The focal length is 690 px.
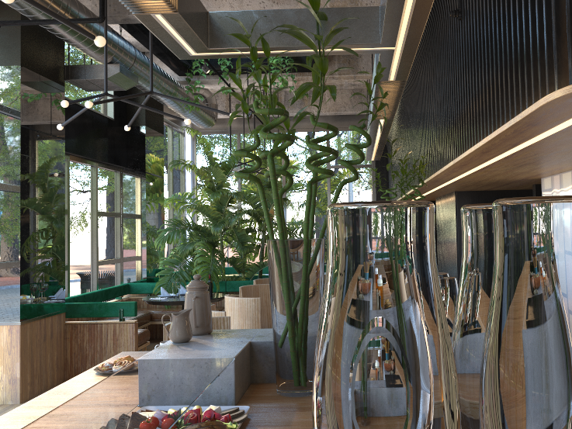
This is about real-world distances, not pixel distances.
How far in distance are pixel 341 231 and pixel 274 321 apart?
74.2 inches

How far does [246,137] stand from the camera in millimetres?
15047

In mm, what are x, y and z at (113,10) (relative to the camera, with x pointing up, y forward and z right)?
(2226, 7603, -1874)

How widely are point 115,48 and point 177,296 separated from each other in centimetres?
323

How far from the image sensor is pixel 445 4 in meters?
5.06

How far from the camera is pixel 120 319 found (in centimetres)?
785

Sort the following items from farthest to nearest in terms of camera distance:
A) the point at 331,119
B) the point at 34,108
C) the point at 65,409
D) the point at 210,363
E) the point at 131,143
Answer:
the point at 331,119, the point at 131,143, the point at 34,108, the point at 210,363, the point at 65,409

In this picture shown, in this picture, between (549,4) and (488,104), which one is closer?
(549,4)

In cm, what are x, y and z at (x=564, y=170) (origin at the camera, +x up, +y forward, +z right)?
(35, 536, 223)

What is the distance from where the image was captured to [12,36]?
6943 millimetres

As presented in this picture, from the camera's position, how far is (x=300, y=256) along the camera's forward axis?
2.27 meters

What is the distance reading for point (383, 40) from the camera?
8.46ft

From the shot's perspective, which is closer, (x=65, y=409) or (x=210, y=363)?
(x=65, y=409)

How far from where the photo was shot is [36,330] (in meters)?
7.20

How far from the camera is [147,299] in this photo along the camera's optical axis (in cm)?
901

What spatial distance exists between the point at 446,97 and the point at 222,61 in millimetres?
5689

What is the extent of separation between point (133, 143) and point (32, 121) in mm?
3753

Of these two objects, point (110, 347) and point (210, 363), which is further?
point (110, 347)

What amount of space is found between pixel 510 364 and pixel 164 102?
1011 centimetres

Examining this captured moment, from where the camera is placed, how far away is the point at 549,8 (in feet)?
7.99

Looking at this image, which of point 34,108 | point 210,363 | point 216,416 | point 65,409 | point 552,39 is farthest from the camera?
point 34,108

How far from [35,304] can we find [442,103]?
4540 millimetres

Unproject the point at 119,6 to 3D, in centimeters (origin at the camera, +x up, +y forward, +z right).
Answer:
(227, 760, -181)
